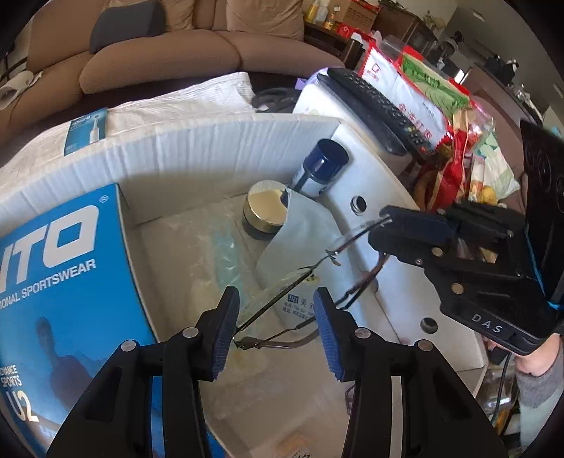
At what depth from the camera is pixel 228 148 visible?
15.9cm

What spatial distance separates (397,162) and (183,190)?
23.9cm

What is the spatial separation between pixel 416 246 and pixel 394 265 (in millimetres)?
93

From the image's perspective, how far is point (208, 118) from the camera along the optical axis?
137 mm

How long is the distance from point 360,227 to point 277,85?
90.7 centimetres

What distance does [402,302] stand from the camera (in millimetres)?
201

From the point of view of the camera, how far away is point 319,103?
25.8 cm

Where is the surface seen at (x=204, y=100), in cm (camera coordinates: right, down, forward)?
(-13.1, -24.0, 32.1)

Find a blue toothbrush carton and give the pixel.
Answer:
(85, 130)

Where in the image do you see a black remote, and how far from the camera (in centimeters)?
[374, 102], 21.5 centimeters

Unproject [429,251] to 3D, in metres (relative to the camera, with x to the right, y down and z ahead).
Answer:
(0.093, 0.011, 0.109)

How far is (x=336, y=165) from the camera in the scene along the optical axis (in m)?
0.179

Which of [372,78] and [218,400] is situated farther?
[372,78]

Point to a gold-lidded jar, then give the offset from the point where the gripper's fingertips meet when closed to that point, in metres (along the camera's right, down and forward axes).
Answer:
(266, 211), offset (-0.009, -0.054, 0.058)

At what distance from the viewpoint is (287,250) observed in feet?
0.701

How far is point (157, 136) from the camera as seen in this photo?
117 mm

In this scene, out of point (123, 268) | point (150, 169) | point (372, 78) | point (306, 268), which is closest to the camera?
point (123, 268)

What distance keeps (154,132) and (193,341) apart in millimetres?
127

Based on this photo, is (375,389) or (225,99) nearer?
(375,389)

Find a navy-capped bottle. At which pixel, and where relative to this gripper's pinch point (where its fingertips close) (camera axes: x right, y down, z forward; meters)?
(324,166), offset (0.042, -0.095, 0.053)

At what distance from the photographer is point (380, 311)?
0.218 meters

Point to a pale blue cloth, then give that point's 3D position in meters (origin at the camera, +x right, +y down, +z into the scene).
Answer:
(300, 229), at (0.022, -0.005, 0.212)

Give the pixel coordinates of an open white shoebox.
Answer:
[212, 141]
